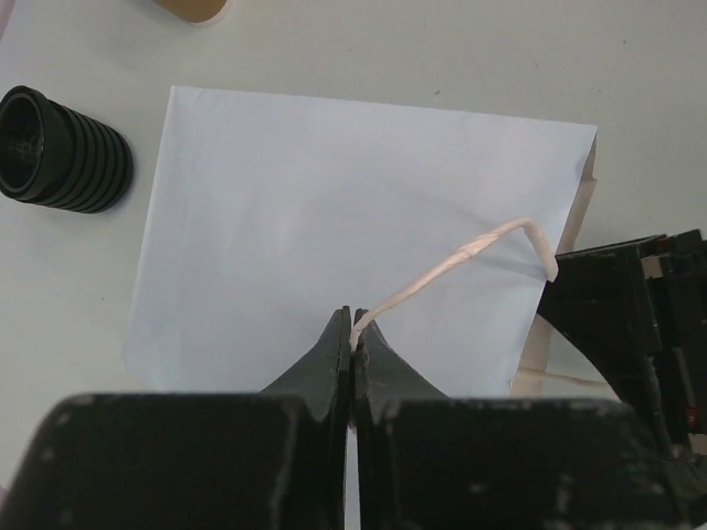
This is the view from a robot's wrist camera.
[request] Estimate how far the spot at pixel [411, 409] lies from the spot at pixel [675, 98] in the physical scene. Measure in centimetres.
[reply] Approx. 39.6 centimeters.
[request] So how far away from us is the spot at pixel [533, 95] in this picture, in centimetres?
[reply] Approx. 34.3 centimeters.
[request] Camera distance of the spot at pixel [411, 409], in centimetres?
[reply] Approx. 3.4 centimeters.
[request] Tell me how far it is between the spot at pixel [533, 95] and the spot at pixel [550, 39]. Measure in centimetres.
[reply] Approx. 4.6 centimeters.
[request] Quick one: the spot at pixel [550, 39] or the spot at pixel [43, 229], which is farther out from the camera?
[reply] The spot at pixel [43, 229].
[request] For this image, determine the depth of the spot at pixel [609, 372]. Measure in centimetres.
[reply] Approx. 21.1 centimeters.
[request] Please report the distance between the lens and the spot at pixel [684, 328]. Measure in centimetres.
[reply] Approx. 18.4 centimeters.
